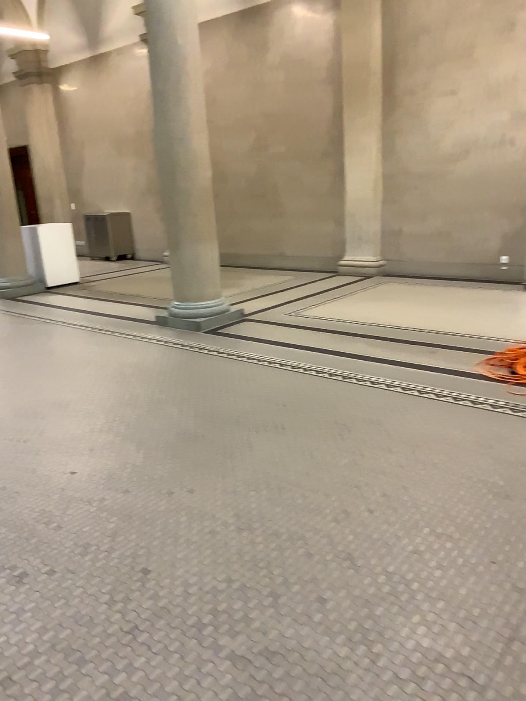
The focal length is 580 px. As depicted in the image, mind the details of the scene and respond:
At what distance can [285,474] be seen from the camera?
3.07m

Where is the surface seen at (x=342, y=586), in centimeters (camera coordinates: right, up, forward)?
(31, -92, 220)

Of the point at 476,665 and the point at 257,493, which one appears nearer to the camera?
the point at 476,665

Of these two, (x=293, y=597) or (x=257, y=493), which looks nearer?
(x=293, y=597)

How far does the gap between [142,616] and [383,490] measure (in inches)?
51.4

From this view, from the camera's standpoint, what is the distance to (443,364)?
4.61 m

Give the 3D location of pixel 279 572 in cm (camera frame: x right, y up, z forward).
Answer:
(7, -91, 230)

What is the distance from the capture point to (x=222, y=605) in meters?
2.14

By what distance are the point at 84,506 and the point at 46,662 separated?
97 cm

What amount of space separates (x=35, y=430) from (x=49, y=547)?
144 centimetres

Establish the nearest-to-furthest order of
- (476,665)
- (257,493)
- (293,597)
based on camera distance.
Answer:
(476,665) → (293,597) → (257,493)

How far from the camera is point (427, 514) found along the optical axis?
2.64 m

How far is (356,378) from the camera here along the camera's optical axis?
447 centimetres

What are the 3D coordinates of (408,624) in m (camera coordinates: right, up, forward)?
(0.50, -0.97, 2.00)

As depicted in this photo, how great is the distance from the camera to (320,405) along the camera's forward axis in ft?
13.1

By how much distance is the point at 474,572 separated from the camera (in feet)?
7.37

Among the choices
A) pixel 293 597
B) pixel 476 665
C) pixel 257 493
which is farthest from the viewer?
pixel 257 493

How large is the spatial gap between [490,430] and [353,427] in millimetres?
805

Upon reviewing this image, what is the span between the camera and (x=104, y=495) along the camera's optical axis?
9.64ft

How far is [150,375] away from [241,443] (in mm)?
1583

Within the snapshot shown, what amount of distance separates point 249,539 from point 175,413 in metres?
1.58

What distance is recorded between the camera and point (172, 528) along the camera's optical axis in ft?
8.63
